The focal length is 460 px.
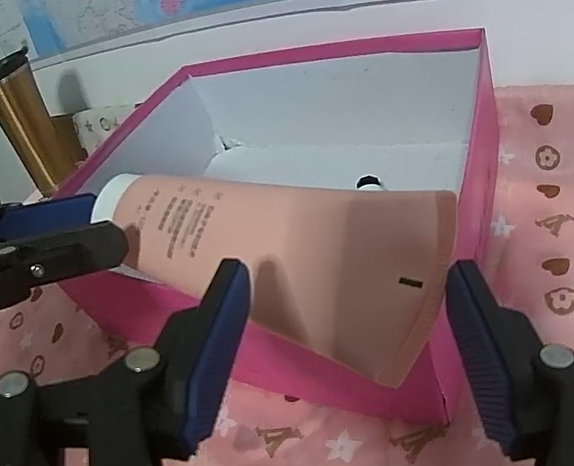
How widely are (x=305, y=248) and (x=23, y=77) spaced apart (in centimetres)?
53.0

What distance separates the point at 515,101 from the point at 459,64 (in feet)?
0.187

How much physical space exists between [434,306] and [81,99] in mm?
671

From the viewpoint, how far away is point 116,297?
0.258 m

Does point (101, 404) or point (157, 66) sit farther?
point (157, 66)

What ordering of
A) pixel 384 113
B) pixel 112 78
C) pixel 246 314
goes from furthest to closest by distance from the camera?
pixel 112 78
pixel 384 113
pixel 246 314

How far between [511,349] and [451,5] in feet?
1.012

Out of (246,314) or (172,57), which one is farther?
(172,57)

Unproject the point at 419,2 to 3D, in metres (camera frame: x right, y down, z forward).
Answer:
(0.102, -0.178, 0.311)

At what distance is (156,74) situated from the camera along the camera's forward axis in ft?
1.692

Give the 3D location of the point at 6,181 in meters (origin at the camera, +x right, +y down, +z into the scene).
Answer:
(-0.820, -0.111, 1.142)

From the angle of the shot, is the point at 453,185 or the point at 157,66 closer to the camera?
the point at 453,185

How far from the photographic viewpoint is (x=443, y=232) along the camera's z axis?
121 millimetres

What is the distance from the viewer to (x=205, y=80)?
16.54 inches

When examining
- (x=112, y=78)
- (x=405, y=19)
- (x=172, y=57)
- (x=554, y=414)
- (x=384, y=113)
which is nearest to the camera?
(x=554, y=414)

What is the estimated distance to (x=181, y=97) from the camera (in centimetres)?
42.1

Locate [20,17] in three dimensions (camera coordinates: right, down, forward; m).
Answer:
(-0.441, -0.316, 0.580)

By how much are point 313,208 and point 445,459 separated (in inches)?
6.05

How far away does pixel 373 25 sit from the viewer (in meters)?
0.346

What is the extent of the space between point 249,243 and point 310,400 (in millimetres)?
144

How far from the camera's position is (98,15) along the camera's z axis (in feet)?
1.615

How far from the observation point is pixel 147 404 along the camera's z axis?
0.075 meters

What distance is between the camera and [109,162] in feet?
1.184
